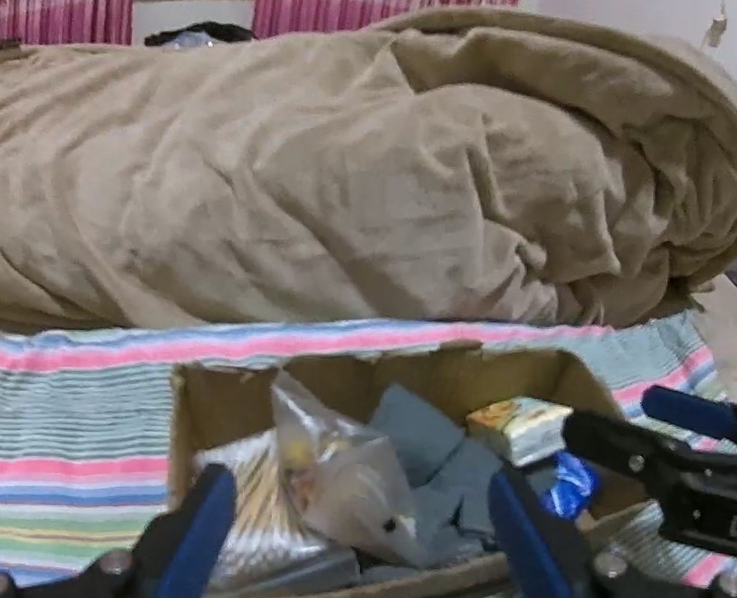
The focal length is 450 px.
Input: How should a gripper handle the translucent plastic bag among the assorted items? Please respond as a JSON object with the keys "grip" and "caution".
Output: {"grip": "Pinch the gathered upper part of the bag gently and lift it slowly.", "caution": "Avoid tearing the thin plastic or snagging the neighbouring items."}
Input: Depth reading at the big tan blanket at column 287, row 179? Round it. Say it as you would aloud.
Output: thirty-four centimetres
Input: What depth would a depth sensor at the camera report for the spot at column 523, row 428? Round it. Say it as you would aloud.
Output: twenty-three centimetres
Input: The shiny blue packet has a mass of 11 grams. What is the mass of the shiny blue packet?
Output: The shiny blue packet has a mass of 11 grams.
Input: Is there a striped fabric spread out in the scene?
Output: Yes, there is.
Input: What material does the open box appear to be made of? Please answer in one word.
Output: Cardboard
